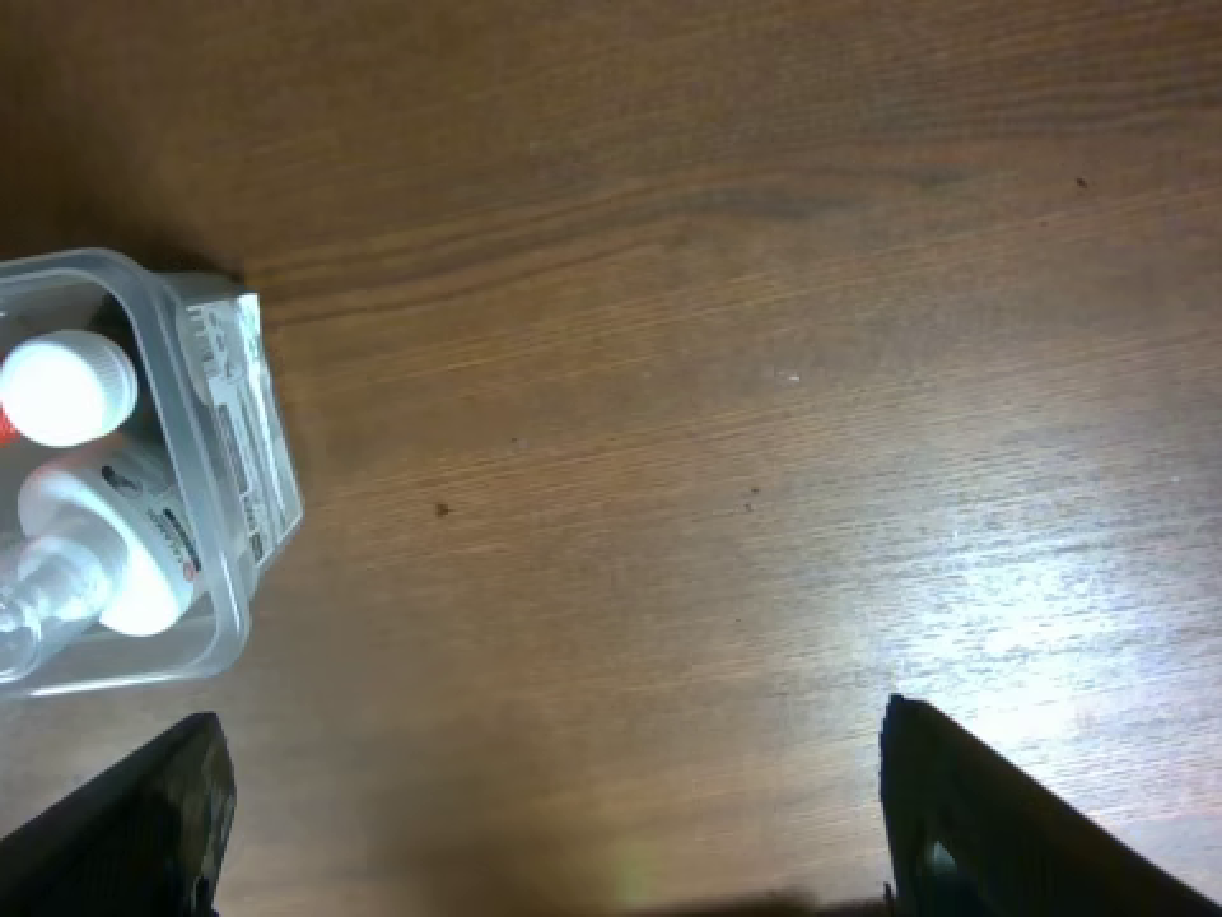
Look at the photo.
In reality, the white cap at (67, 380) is 3.5cm wide.
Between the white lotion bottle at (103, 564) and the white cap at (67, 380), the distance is 5.5cm.
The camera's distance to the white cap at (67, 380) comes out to 22.0cm.
